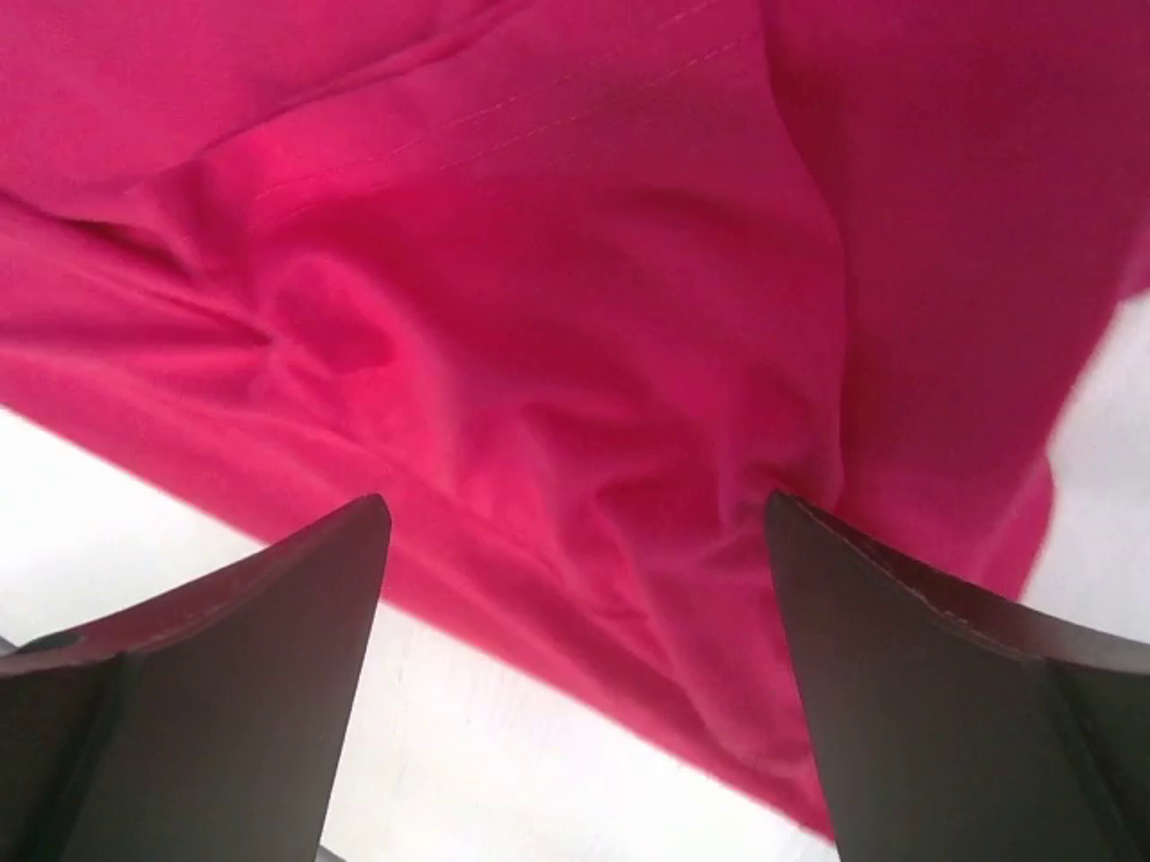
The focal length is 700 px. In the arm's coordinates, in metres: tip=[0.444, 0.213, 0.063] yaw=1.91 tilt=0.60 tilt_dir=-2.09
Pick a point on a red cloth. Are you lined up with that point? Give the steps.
Red cloth: at (572, 277)
Going straight down, the gripper lands at: (593, 495)
Gap right in the picture ≈ -0.010 m
Gap up in the picture ≈ 0.046 m
Picture right, in the arm's axes = (cos(yaw), sin(yaw)) = (cos(1.91), sin(1.91)) = (-0.333, 0.943)
Picture up, in the arm's axes = (-sin(yaw), cos(yaw)) = (-0.943, -0.333)
Move = gap right * picture right + gap up * picture up = -0.010 * (-0.333, 0.943) + 0.046 * (-0.943, -0.333) = (-0.040, -0.025) m
Target = tip + move = (0.444, 0.213) + (-0.040, -0.025) = (0.404, 0.188) m
Distance to move = sqrt((-0.040)^2 + (-0.025)^2) = 0.047 m
Lined up (within 0.02 m)? 0.047 >= 0.02, so no
